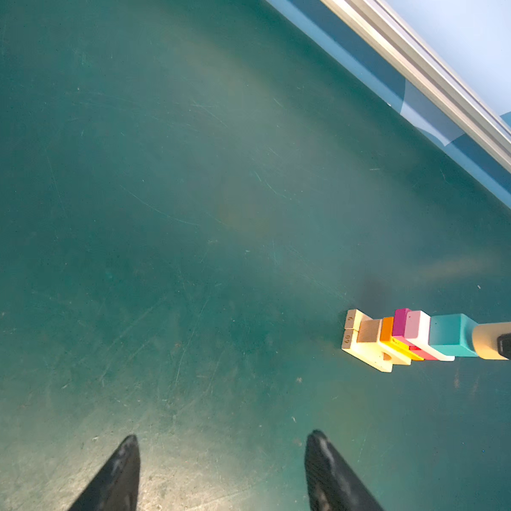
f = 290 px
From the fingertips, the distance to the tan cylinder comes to 27.4 centimetres.
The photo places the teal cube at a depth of 26.8 centimetres.
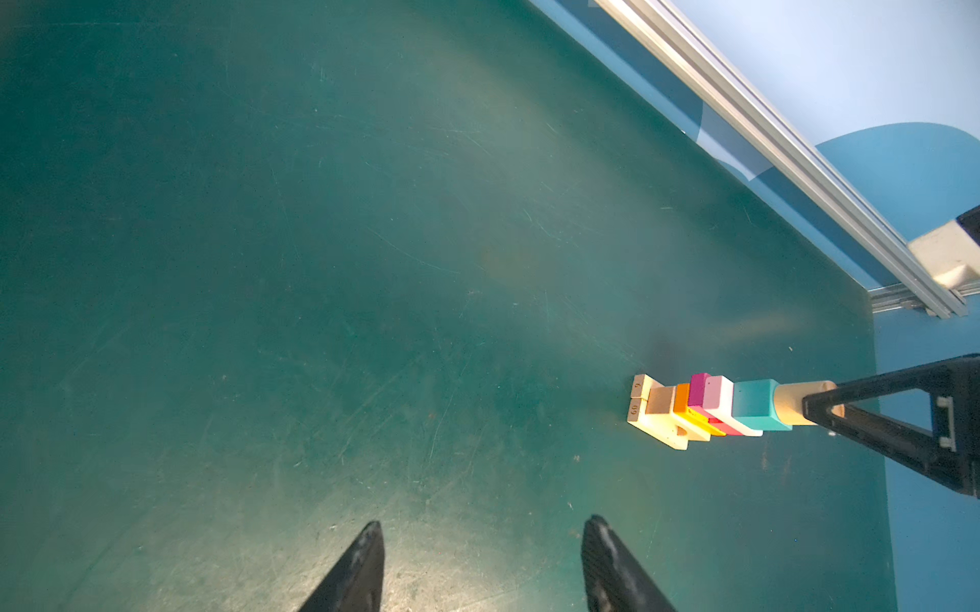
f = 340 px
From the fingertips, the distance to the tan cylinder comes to 28.1 centimetres.
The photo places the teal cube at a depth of 27.1 centimetres.
